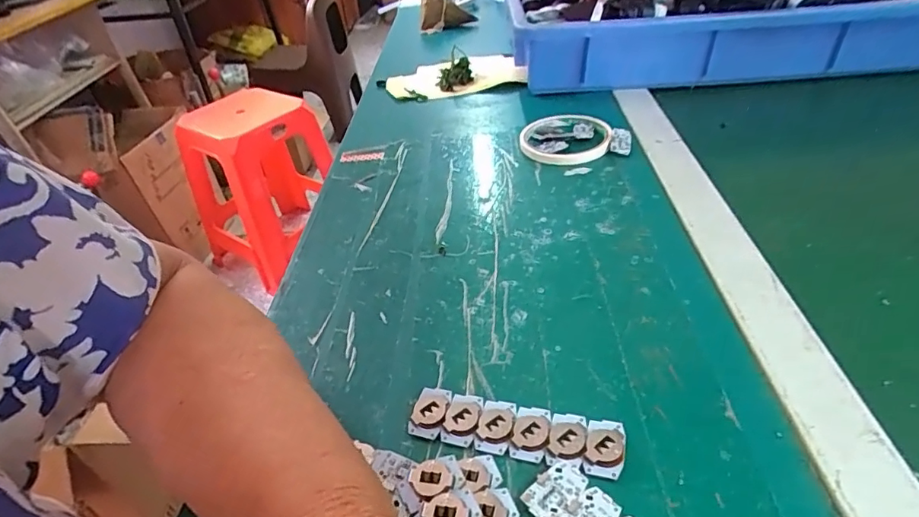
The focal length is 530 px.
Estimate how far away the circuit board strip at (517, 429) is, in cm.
26.8
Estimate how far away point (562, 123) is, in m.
0.50
